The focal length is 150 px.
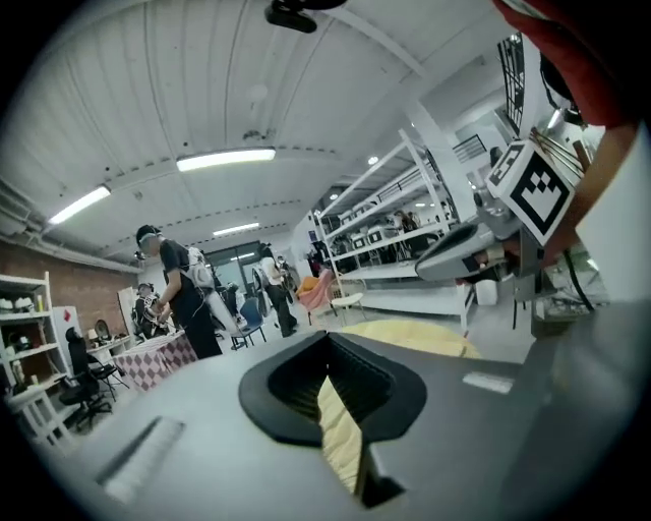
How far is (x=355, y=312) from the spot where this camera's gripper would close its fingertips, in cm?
275.6

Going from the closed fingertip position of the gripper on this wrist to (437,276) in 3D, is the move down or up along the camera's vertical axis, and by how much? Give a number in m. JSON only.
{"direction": "up", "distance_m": 0.030}

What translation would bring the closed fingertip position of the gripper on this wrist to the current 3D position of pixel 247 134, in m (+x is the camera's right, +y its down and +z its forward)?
(-0.837, -1.364, 1.185)

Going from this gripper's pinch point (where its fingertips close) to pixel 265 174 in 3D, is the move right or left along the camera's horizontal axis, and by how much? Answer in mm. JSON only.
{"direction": "left", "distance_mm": 1137}

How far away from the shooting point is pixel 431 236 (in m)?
2.064

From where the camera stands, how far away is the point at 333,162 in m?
2.662

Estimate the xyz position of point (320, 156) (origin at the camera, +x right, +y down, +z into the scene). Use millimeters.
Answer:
(-60, -1810, 2491)

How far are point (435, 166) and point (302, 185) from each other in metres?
2.896

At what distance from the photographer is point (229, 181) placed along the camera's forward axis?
2411mm

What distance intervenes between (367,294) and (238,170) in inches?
129.57

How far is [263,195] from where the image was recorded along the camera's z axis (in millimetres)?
3381

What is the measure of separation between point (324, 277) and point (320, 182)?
2321 millimetres

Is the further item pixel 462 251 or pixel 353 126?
pixel 353 126

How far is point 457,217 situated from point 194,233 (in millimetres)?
5708

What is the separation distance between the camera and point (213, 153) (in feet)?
4.387

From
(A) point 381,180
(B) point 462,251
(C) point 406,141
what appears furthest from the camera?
(A) point 381,180

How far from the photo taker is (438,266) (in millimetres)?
142

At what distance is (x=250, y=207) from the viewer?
3.650 metres

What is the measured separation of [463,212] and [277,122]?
99.78 inches

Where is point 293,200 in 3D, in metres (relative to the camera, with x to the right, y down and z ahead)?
(-0.887, -1.576, 4.216)

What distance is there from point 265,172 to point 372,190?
78.34 inches

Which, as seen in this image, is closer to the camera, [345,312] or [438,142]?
[438,142]

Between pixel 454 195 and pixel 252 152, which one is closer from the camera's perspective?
pixel 454 195

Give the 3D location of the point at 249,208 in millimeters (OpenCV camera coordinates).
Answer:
(-1955, -1246, 3681)

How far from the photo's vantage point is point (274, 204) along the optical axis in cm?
401.0

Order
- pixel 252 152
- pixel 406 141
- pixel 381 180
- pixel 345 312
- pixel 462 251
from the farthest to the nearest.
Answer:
pixel 345 312 > pixel 381 180 > pixel 252 152 > pixel 406 141 > pixel 462 251

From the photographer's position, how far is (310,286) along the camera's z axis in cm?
294.0
